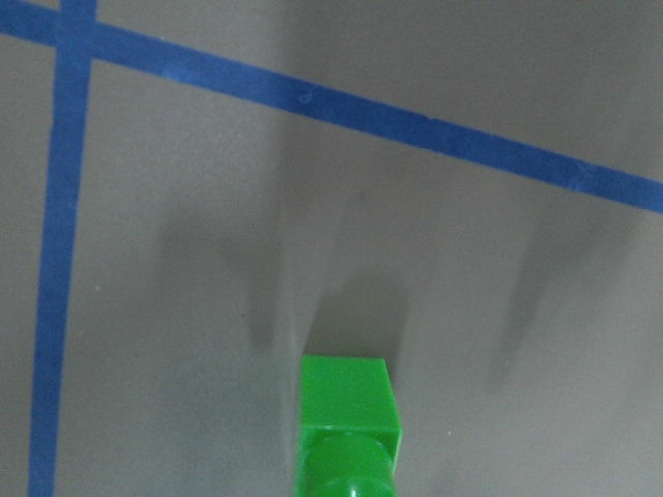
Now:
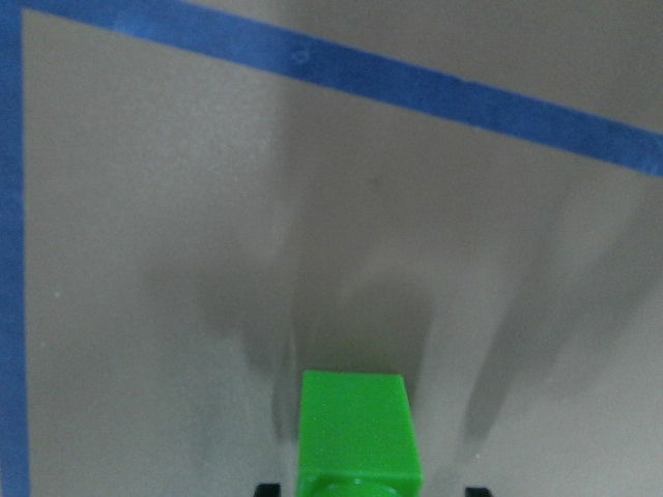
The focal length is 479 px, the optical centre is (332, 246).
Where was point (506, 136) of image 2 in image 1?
[462, 160]
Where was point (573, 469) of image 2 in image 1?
[531, 446]
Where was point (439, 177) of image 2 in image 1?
[412, 192]
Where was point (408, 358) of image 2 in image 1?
[389, 344]
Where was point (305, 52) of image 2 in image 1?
[308, 95]
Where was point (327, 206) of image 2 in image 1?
[323, 214]
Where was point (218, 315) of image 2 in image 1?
[231, 306]
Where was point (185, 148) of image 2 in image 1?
[212, 167]
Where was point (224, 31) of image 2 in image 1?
[247, 78]
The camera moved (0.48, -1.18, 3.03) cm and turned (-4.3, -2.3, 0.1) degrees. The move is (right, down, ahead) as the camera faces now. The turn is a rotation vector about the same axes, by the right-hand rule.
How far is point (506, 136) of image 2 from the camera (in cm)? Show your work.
Match in image 1: (462, 160)
Lens distortion: small
Without the rotation = (462, 160) rotated by (4.3, 2.3, -0.1) degrees = (485, 121)
Shift in x = 485 − 506 = -21 px
Pixels from centre = 485 − 332 = 153 px
Depth = (focal length × move right − pixels from centre × move ahead) / shift = (479 × 0.48 − 153 × 3.03) / (-21) = (229.92 − 463.59) / (-21) = -233.67 / (-21) = 11.1 cm
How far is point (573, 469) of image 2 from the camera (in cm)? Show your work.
Match in image 1: (531, 446)
Lens distortion: small
Without the rotation = (531, 446) rotated by (4.3, 2.3, -0.1) degrees = (548, 408)
Shift in y = 408 − 469 = -61 px
Pixels from centre = 408 − 246 = 162 px
Depth = (focal length × move down − pixels from centre × move ahead) / shift = (479 × (-1.18) − 162 × 3.03) / (-61) = (-565.22 − 490.86) / (-61) = -1056.08 / (-61) = 17.3 cm
